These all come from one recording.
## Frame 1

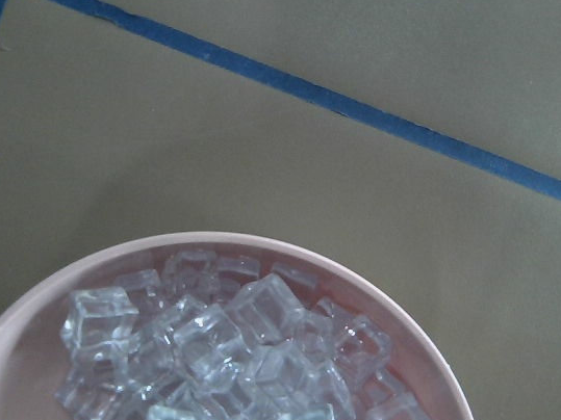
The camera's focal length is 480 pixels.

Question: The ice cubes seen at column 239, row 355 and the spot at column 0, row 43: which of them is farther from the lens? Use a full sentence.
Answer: Of the ice cubes seen at column 239, row 355 and the spot at column 0, row 43, the one with the larger depth is the spot at column 0, row 43.

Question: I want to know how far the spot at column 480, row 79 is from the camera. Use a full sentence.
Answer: The range from the camera to the spot at column 480, row 79 is 0.258m.

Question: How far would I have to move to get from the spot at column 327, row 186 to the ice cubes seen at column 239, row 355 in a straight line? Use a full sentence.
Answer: The ice cubes seen at column 239, row 355 lie at a distance from the spot at column 327, row 186 of about 0.105m.

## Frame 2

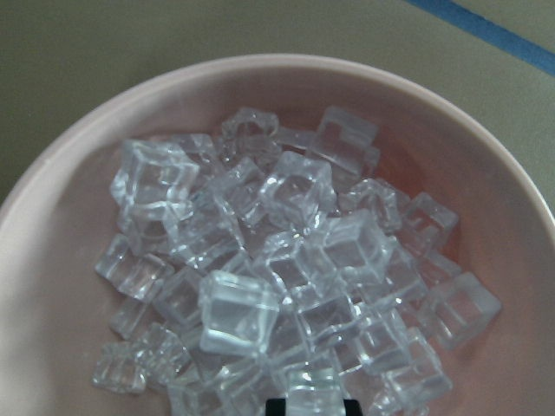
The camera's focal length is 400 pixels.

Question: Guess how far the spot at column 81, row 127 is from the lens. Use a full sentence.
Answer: The photo places the spot at column 81, row 127 at a depth of 0.116m.

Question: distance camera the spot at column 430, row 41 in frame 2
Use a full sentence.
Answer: The spot at column 430, row 41 in frame 2 is at a depth of 0.211m.

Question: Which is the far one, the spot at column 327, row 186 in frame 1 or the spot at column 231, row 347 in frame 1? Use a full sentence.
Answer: When the spot at column 327, row 186 in frame 1 and the spot at column 231, row 347 in frame 1 are compared by camera distance, the farther is the spot at column 327, row 186 in frame 1.

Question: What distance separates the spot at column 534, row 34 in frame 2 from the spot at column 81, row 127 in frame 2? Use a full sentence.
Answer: The 3D distance between the spot at column 534, row 34 in frame 2 and the spot at column 81, row 127 in frame 2 comes to 0.228m.

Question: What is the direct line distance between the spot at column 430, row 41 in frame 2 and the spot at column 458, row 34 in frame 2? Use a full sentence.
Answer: The distance of the spot at column 430, row 41 in frame 2 from the spot at column 458, row 34 in frame 2 is about 0.015m.

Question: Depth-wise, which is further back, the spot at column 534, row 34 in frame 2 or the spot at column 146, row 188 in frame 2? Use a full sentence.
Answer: Given the spot at column 534, row 34 in frame 2 and the spot at column 146, row 188 in frame 2, the farther one from the lens is the spot at column 534, row 34 in frame 2.

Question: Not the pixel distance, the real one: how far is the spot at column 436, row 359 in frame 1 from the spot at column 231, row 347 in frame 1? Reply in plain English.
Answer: Straight-line distance, the spot at column 436, row 359 in frame 1 to the spot at column 231, row 347 in frame 1: 0.084m.

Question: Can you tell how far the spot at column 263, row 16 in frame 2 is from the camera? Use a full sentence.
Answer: The camera is separated from the spot at column 263, row 16 in frame 2 by 0.205m.

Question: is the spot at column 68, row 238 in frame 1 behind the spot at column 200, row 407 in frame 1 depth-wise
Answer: yes

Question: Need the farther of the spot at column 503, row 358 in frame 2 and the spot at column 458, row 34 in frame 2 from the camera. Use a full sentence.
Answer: Given the spot at column 503, row 358 in frame 2 and the spot at column 458, row 34 in frame 2, the farther one from the lens is the spot at column 458, row 34 in frame 2.

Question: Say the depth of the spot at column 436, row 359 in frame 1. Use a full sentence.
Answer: Looking through the camera, the spot at column 436, row 359 in frame 1 is about 0.168m away.

